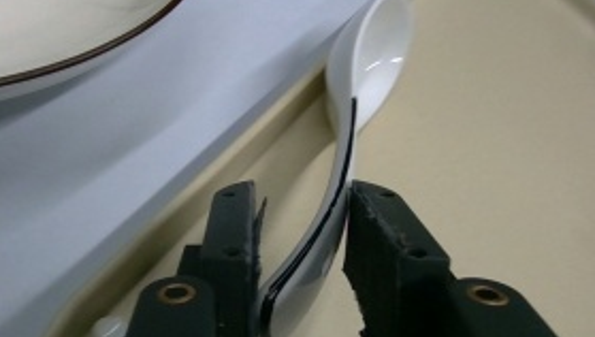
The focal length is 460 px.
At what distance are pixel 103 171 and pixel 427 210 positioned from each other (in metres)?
0.111

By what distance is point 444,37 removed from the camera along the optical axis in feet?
0.781

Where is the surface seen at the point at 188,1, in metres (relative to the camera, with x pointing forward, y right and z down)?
(0.178, -0.042, -0.064)

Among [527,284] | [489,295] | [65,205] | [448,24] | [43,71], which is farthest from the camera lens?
[448,24]

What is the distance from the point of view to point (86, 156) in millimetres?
126

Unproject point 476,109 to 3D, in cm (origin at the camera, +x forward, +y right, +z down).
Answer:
(21.8, 8.1, -2.6)

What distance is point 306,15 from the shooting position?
0.204 m

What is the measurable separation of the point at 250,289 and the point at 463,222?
124mm

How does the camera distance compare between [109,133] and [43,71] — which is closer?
[43,71]

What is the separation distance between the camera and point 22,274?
0.337 feet

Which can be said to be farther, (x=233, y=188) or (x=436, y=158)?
(x=436, y=158)

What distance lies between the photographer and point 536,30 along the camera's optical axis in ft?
0.952

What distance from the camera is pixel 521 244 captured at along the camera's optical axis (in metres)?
0.183

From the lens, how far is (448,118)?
0.673 feet

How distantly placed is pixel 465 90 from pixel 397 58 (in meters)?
0.058

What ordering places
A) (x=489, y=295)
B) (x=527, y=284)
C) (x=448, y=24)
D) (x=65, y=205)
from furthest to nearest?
(x=448, y=24)
(x=527, y=284)
(x=65, y=205)
(x=489, y=295)

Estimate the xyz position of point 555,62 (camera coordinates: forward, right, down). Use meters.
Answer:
(0.279, 0.147, -0.060)

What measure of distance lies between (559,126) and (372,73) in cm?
12.9

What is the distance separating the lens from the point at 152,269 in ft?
0.373

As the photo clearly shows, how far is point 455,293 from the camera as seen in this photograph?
0.069 meters

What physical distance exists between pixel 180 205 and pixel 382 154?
8.6 cm
